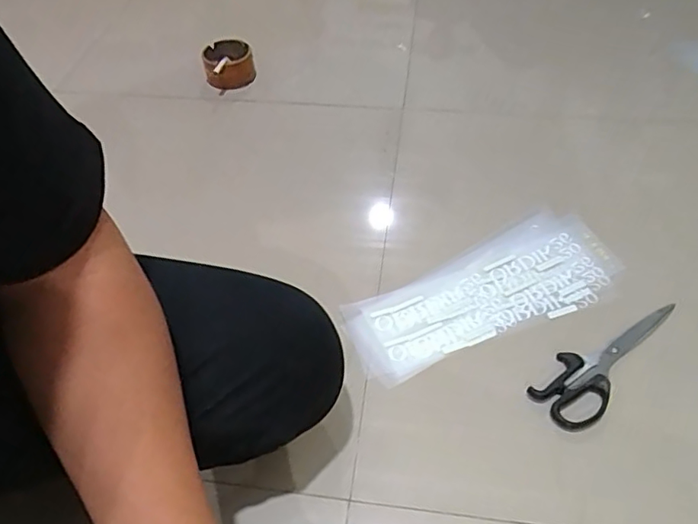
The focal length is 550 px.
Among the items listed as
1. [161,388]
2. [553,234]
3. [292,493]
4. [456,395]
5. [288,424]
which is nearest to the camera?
[161,388]

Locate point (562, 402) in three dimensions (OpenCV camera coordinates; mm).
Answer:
(205, 135, 523)

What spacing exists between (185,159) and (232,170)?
0.10 metres

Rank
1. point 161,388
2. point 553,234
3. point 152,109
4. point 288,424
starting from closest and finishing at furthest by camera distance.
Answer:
point 161,388, point 288,424, point 553,234, point 152,109

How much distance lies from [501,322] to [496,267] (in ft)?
0.24

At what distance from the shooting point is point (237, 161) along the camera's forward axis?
0.92 m

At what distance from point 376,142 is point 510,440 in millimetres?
479

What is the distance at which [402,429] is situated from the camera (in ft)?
1.70

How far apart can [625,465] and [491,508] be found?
0.419 feet

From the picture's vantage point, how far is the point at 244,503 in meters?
0.48

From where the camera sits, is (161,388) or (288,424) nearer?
(161,388)

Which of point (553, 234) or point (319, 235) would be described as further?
point (319, 235)

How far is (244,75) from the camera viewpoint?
90.1 centimetres

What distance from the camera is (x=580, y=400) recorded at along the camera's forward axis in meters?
0.52

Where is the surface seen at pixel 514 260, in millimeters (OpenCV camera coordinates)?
(195, -2, 641)

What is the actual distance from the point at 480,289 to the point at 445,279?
4.1cm

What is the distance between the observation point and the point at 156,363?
0.35 metres

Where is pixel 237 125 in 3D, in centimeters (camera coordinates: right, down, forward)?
(-18.4, -22.6, 90.1)

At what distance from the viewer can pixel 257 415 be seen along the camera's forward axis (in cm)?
42.0

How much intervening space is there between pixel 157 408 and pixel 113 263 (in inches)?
3.69

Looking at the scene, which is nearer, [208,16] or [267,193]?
[267,193]

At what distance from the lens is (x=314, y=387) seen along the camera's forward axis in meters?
0.45

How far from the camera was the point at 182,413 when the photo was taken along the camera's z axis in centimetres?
35.3
